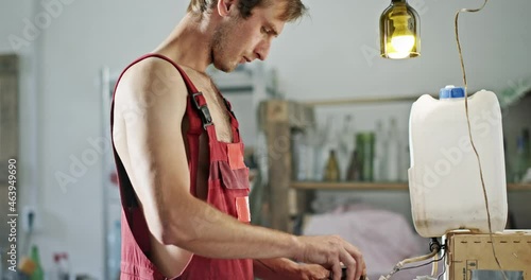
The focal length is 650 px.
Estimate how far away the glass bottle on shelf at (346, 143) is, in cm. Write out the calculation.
Endpoints: (348, 114), (342, 180)
True span: about 33.1 cm
Apparent span = sqrt((348 - 342)^2 + (180 - 114)^2) = 66 px
Distance = focal length * true span / apparent span = 650 * 33.1 / 66 = 326.0 cm
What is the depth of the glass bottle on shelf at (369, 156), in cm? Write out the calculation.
Endpoints: (369, 132), (367, 181)
True span: about 23.5 cm
Apparent span = sqrt((369 - 367)^2 + (181 - 132)^2) = 49 px
Distance = focal length * true span / apparent span = 650 * 23.5 / 49 = 311.7 cm
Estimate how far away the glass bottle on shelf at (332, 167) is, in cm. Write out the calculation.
Endpoints: (331, 149), (331, 181)
True span: about 15.7 cm
Apparent span = 181 - 149 = 32 px
Distance = focal length * true span / apparent span = 650 * 15.7 / 32 = 318.9 cm
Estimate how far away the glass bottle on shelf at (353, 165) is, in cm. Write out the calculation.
Endpoints: (355, 149), (353, 181)
True span: about 15.2 cm
Apparent span = sqrt((355 - 353)^2 + (181 - 149)^2) = 32 px
Distance = focal length * true span / apparent span = 650 * 15.2 / 32 = 308.8 cm
